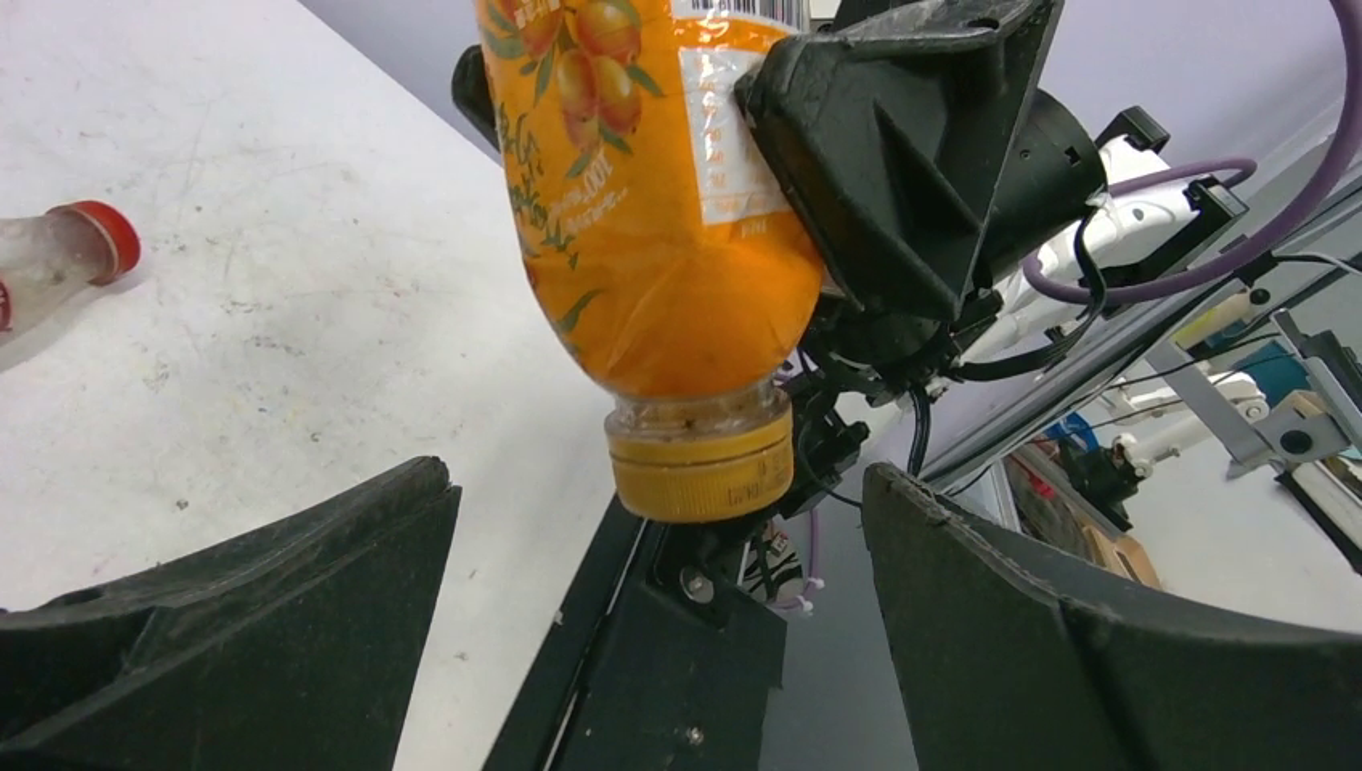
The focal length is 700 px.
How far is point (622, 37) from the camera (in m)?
0.106
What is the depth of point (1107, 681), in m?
0.062
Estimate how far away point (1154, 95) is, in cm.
65.4
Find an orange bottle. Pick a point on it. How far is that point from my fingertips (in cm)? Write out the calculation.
Where the fingertips would meet: pixel (653, 473), depth ≈ 14.9 cm
Orange bottle: pixel (673, 269), depth ≈ 11.7 cm
Forward = object depth - fingertip depth = 11.7 - 14.9 = -3.2 cm
Right of the fingertips ≈ 0.5 cm
Down from the fingertips ≈ -3.8 cm
Distance = sqrt(forward^2 + right^2 + down^2) = sqrt((-3.2)^2 + 0.5^2 + (-3.8)^2) = 5.0 cm
